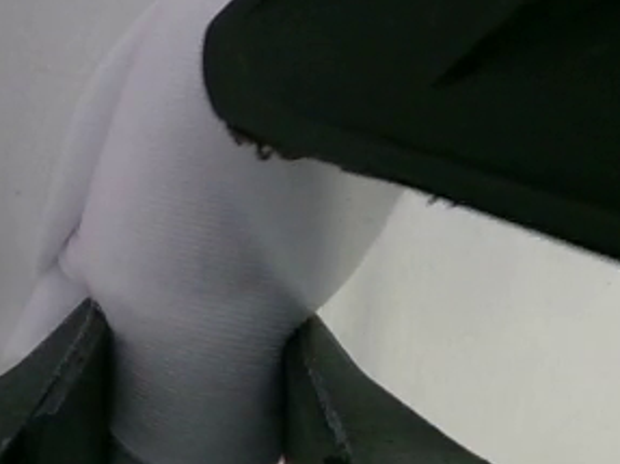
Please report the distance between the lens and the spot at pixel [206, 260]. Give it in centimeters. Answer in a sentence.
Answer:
Measured from the camera, the spot at pixel [206, 260] is 12.2 centimeters away.
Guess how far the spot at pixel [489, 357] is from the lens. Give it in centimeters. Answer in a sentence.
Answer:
The camera sees the spot at pixel [489, 357] at a depth of 21.4 centimeters.
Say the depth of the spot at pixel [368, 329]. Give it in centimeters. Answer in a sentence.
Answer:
The estimated depth of the spot at pixel [368, 329] from the camera is 19.3 centimeters.
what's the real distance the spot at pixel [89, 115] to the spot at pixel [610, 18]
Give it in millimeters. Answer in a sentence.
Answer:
The straight-line distance between the spot at pixel [89, 115] and the spot at pixel [610, 18] is 97 millimeters.
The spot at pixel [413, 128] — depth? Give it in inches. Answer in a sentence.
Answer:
Along the camera's viewing axis, the spot at pixel [413, 128] is 3.2 inches out.
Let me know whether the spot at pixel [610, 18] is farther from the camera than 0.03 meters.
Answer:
yes
